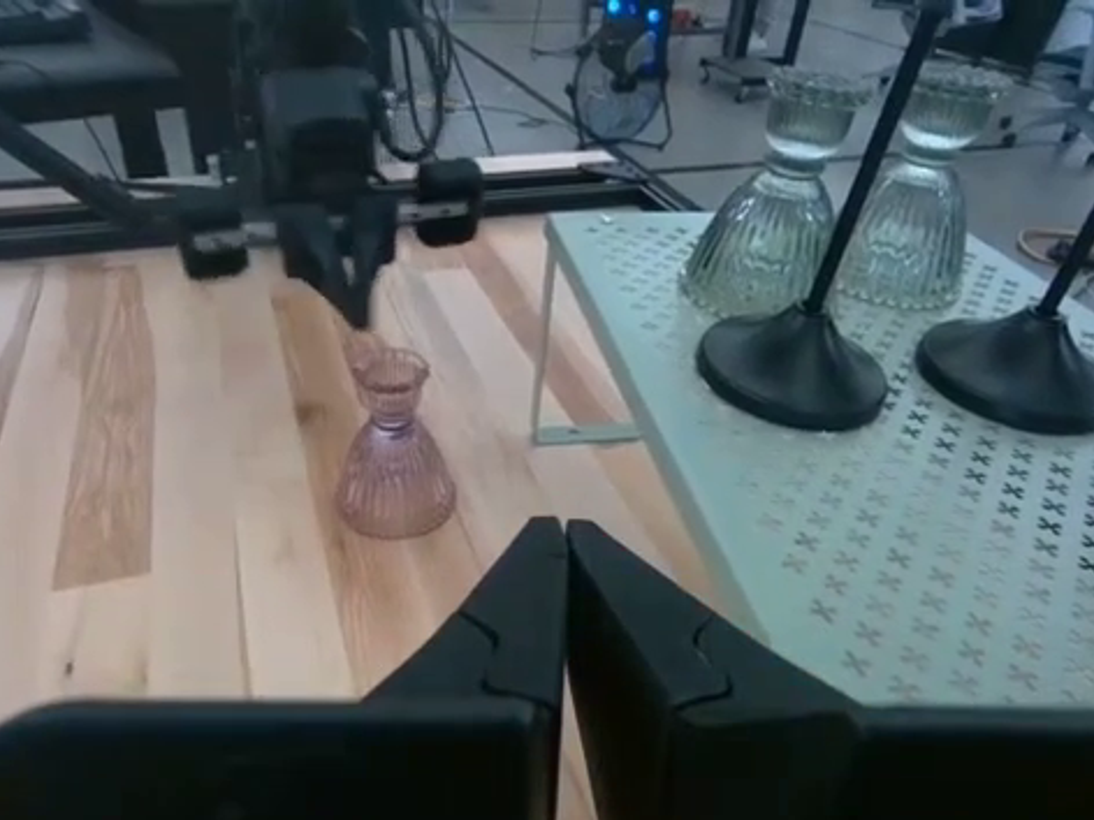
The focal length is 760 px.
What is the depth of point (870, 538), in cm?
21.6
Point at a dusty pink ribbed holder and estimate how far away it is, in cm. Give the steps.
Location: (395, 487)
Endpoints: (396, 348), (396, 538)
Apparent size = 538 - 348 = 190 px
Actual size ≈ 10.5 cm
Distance = focal length * actual size / apparent size = 760 * 10.5 / 190 = 42.0 cm
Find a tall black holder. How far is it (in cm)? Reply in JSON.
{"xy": [1009, 369], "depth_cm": 26.9}
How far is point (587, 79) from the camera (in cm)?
394.5
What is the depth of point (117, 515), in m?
0.417
